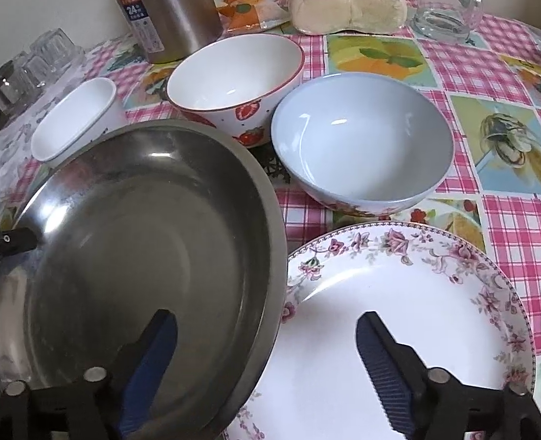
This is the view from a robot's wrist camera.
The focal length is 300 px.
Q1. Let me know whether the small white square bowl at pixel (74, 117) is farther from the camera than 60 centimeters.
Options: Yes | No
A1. No

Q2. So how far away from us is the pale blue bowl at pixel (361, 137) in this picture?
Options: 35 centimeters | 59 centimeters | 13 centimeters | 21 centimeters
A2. 21 centimeters

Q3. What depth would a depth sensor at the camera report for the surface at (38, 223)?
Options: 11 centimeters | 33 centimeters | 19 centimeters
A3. 19 centimeters

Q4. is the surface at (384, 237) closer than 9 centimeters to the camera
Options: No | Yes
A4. No

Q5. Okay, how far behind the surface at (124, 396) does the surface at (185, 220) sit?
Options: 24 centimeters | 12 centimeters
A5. 12 centimeters

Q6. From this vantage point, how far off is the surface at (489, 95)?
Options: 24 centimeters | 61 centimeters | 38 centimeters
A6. 24 centimeters

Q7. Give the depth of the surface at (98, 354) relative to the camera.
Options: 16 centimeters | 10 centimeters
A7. 16 centimeters

